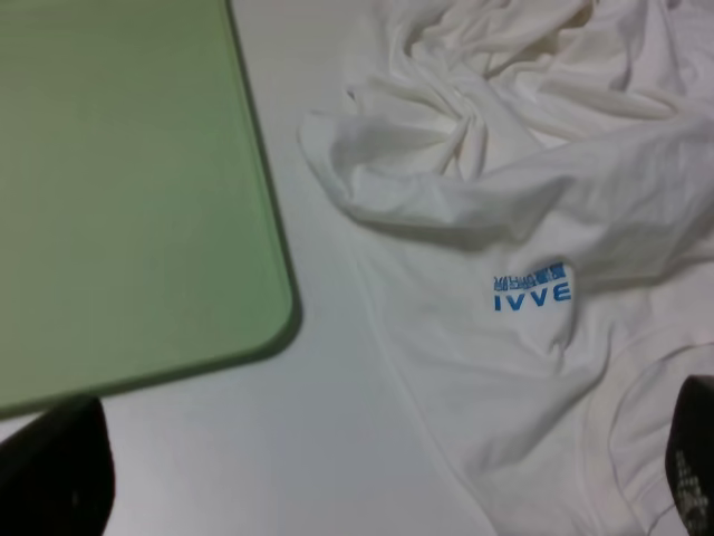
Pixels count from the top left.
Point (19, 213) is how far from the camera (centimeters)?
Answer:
Roughly 45.9 centimeters
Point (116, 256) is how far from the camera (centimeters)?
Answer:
Roughly 44.9 centimeters
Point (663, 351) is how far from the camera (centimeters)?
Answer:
Roughly 43.9 centimeters
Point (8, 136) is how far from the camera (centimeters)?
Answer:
Roughly 48.9 centimeters
